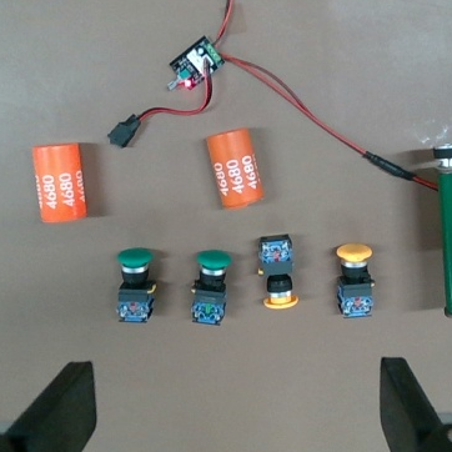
[request] Gripper needs to go left or right to reach the small circuit board @ x=201, y=56?
[reply] left
[request] What is the distance that the fingertips are from the yellow button @ x=355, y=251 in cm?
[reply] 38.5
[request] Is the fingertip distance to the green-capped button @ x=132, y=257 shorter than 90 cm? Answer yes or no.
[reply] yes
